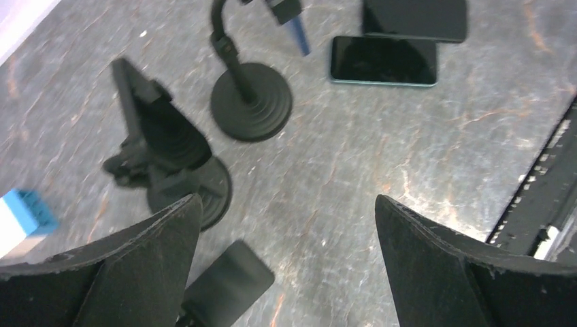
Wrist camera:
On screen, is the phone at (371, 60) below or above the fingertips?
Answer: above
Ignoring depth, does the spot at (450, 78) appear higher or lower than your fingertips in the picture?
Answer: higher
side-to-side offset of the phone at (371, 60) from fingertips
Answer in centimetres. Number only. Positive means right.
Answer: 11.2
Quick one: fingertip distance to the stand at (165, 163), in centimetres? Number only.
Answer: 8.1
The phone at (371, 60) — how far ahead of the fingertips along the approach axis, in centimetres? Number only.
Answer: 28.3
